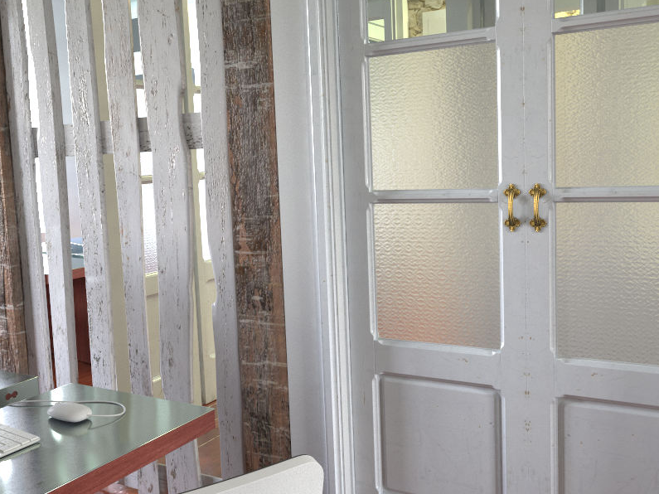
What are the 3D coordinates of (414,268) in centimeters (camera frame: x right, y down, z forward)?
(24, 6, 207)

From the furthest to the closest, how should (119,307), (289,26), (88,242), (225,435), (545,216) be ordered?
(119,307), (88,242), (225,435), (289,26), (545,216)

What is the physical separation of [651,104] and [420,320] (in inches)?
31.9

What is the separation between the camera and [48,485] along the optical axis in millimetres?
1152

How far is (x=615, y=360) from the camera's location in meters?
1.84

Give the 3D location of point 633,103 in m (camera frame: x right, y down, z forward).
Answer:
(0.71, -0.34, 1.75)

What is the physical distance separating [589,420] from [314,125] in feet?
3.50

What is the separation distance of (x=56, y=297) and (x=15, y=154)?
0.59 meters

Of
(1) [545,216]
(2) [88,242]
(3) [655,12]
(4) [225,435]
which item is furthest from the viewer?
(2) [88,242]

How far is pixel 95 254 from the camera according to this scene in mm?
2671

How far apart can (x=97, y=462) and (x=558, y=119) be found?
4.33 ft

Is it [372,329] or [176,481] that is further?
[176,481]

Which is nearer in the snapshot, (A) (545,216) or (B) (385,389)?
(A) (545,216)

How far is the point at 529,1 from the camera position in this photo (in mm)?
1817

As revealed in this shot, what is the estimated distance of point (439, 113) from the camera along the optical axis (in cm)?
198

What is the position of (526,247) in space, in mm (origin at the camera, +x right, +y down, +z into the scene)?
(503, 1, 1897)

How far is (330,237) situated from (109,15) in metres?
1.15

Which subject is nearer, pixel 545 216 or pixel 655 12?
pixel 655 12

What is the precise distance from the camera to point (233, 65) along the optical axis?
222 centimetres

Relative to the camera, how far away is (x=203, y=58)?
2321mm

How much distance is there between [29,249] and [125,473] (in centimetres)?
182

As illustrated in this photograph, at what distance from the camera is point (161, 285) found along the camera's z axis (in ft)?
8.31

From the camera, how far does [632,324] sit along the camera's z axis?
1813mm
